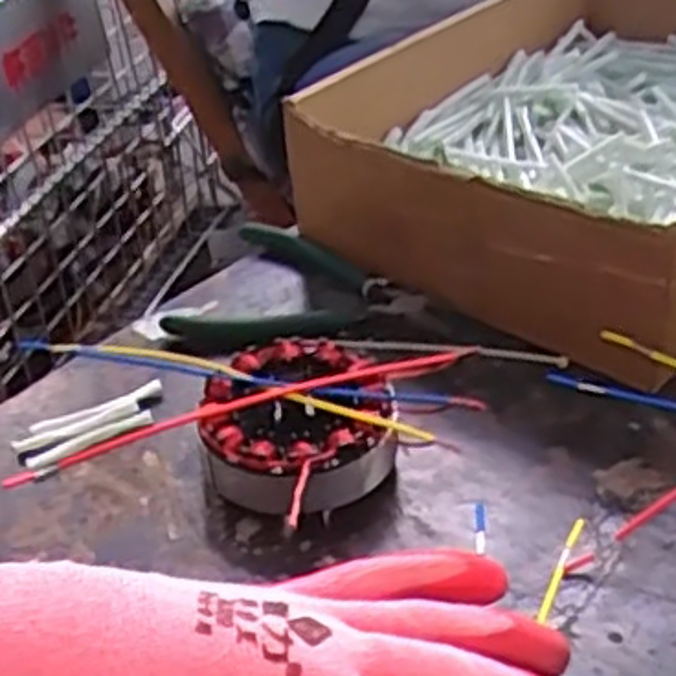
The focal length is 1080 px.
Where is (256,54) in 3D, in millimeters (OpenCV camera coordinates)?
(-86, -300, 1161)

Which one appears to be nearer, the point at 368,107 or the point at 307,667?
the point at 307,667

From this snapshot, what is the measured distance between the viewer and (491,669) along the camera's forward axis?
320mm

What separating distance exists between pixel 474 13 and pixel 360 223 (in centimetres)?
19.2

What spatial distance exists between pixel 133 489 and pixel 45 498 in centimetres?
3.8

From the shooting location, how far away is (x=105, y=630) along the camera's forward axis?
0.960 feet

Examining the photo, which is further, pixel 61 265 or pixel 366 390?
pixel 61 265

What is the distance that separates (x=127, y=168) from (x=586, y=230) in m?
0.96

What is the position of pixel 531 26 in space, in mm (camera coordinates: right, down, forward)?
(131, -210, 734)

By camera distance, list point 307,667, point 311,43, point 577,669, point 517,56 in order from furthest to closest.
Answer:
point 311,43 > point 517,56 > point 577,669 > point 307,667

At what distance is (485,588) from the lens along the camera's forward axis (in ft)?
1.14

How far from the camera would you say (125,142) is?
4.472 feet

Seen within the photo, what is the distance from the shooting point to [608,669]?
38.8 cm

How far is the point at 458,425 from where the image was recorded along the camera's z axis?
50.3 centimetres

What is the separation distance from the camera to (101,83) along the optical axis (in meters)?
1.33

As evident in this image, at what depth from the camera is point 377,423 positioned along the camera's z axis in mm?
452

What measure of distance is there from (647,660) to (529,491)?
9.7cm

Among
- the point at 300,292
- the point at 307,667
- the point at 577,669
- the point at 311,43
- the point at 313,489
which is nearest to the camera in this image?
the point at 307,667

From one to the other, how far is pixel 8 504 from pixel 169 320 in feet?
0.45

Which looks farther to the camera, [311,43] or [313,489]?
[311,43]

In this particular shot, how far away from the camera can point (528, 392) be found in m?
0.52

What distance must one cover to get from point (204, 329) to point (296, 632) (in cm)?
28.6

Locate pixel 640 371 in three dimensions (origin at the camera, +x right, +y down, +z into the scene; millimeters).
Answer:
(147, 17, 518)
